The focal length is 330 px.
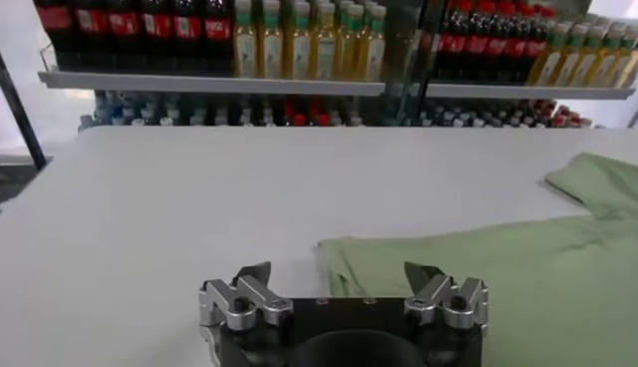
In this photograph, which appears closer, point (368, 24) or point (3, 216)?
point (3, 216)

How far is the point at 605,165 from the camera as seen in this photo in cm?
49.3

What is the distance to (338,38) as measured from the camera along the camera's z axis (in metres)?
0.91

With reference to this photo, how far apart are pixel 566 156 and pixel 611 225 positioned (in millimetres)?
180

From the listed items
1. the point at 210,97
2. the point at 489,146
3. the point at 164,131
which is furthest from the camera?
the point at 210,97

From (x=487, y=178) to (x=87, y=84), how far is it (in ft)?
3.02

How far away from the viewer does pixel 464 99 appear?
128.0cm

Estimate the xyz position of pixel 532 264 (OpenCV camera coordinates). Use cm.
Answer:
(19.7, 7.0, 30.1)

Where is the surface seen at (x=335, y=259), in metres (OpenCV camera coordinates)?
(0.014, 0.061, 0.285)

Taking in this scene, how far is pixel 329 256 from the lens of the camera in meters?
0.29

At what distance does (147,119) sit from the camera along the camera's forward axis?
38.16 inches

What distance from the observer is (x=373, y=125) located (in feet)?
3.54

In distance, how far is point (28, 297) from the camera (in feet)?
0.74

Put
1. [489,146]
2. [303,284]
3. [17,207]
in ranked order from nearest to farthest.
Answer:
1. [303,284]
2. [17,207]
3. [489,146]

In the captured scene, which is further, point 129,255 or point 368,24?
point 368,24

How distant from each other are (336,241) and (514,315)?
15.1cm

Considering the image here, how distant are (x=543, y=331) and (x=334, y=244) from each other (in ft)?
0.56

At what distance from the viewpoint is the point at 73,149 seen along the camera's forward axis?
15.27 inches

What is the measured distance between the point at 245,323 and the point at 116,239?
186 millimetres

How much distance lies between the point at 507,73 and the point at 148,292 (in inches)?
47.77

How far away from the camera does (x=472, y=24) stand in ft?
3.18

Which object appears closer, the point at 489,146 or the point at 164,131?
the point at 164,131

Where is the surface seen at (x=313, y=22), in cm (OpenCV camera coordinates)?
(-1.6, -45.1, 88.8)
